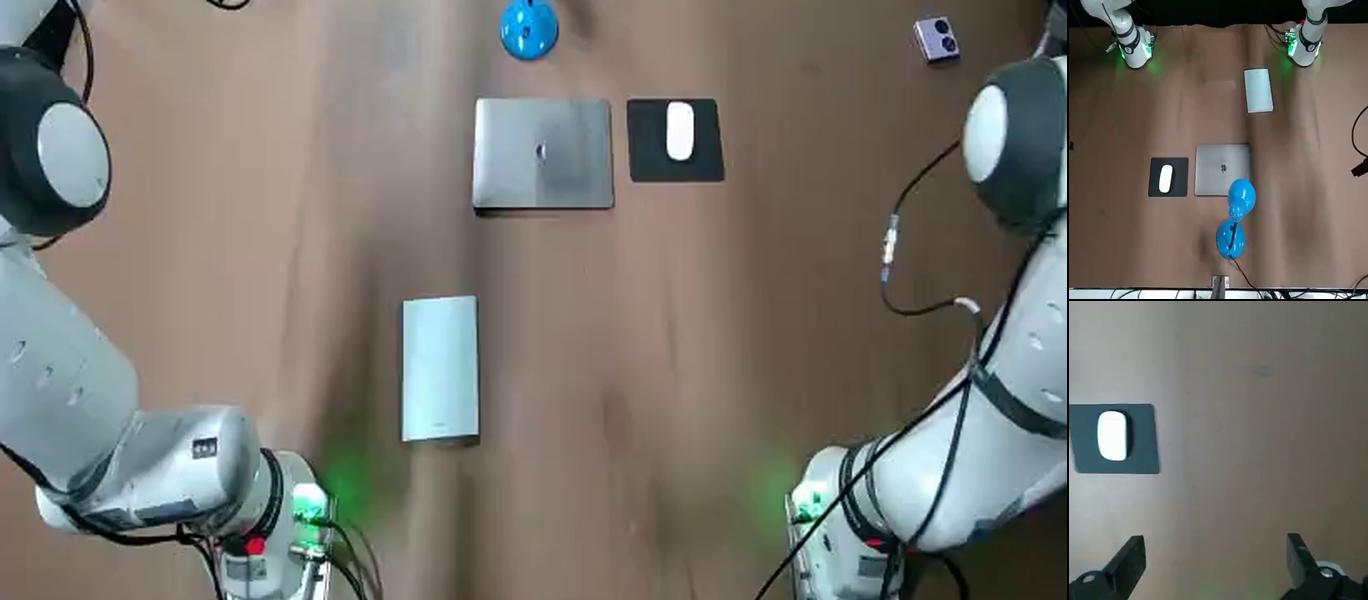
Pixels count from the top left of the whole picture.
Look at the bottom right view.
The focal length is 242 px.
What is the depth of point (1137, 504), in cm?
59.4
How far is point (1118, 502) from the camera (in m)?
0.596
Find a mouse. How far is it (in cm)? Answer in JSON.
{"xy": [1112, 435], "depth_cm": 53.1}
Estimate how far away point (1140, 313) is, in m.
0.485
